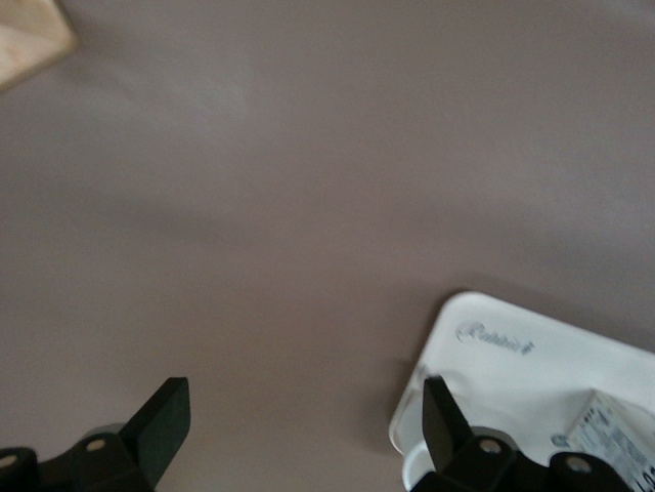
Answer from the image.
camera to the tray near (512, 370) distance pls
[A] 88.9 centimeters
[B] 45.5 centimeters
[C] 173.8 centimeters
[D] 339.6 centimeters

B

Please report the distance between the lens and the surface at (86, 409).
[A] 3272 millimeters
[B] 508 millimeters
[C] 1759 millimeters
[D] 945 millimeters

B

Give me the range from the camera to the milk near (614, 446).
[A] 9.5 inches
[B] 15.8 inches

B

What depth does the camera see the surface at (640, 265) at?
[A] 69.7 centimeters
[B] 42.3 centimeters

B

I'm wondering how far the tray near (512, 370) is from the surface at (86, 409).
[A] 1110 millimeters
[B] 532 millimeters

B

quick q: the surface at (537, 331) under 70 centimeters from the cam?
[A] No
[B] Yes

B

